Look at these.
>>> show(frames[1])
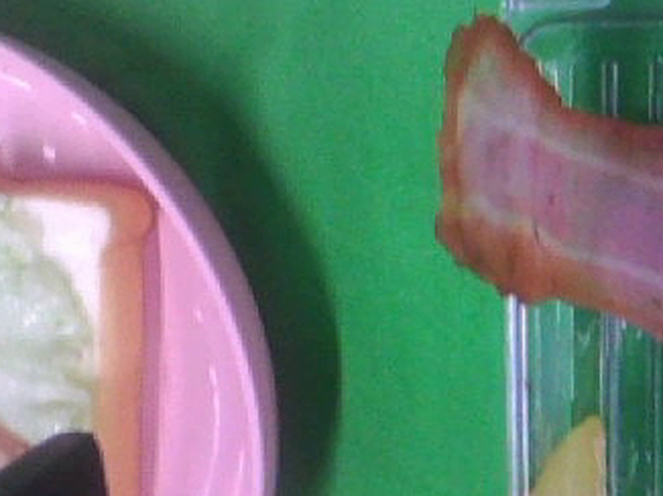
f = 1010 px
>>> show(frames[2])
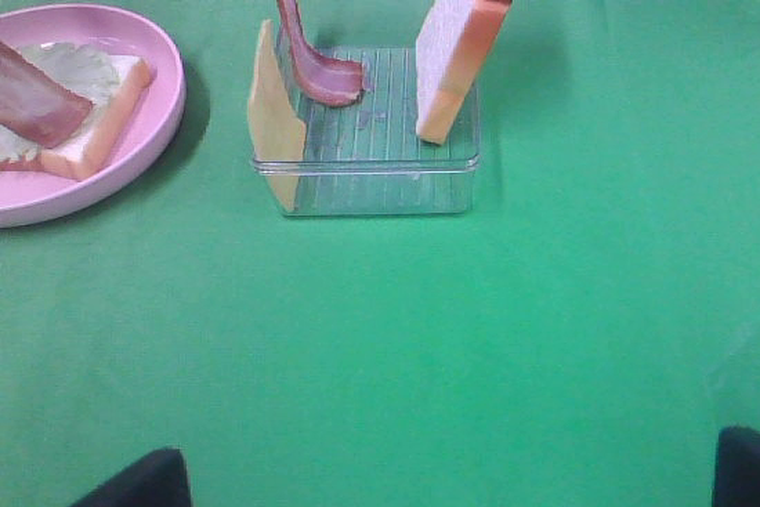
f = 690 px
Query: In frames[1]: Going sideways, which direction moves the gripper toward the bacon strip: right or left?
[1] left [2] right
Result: 2
